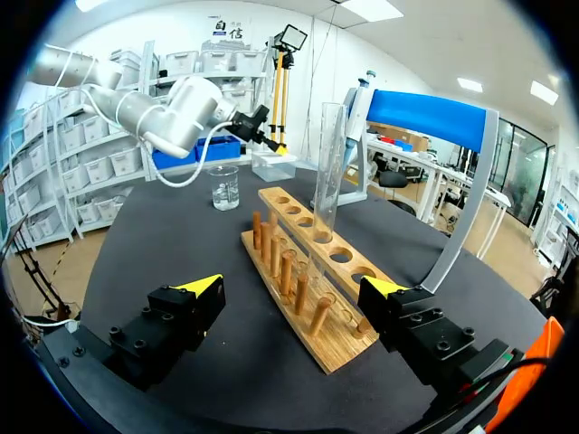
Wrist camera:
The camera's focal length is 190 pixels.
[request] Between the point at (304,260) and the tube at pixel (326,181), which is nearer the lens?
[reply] The tube at pixel (326,181).
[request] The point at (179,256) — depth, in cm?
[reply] Around 25.8 cm.
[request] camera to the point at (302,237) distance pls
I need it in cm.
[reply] Around 18.9 cm.
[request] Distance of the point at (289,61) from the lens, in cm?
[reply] Around 148.4 cm.
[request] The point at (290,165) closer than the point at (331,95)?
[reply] Yes.
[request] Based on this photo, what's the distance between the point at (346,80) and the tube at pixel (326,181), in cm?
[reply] Around 317.9 cm.
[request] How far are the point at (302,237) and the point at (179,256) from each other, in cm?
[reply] Around 20.6 cm.
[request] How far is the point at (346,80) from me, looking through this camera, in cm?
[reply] Around 243.4 cm.
